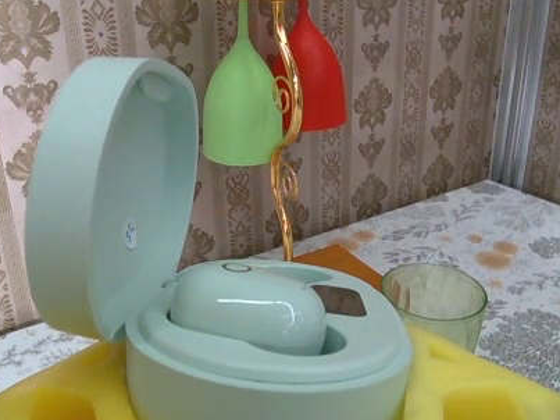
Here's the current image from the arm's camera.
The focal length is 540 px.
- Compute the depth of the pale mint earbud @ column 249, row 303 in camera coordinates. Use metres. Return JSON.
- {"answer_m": 0.067}
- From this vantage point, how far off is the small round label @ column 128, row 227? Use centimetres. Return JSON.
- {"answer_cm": 8.5}
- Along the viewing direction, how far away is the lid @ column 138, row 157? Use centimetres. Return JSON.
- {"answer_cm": 8.7}
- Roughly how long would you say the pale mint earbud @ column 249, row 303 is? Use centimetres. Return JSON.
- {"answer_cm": 2.0}
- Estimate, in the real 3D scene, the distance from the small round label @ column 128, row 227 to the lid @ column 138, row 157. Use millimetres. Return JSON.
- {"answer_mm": 11}
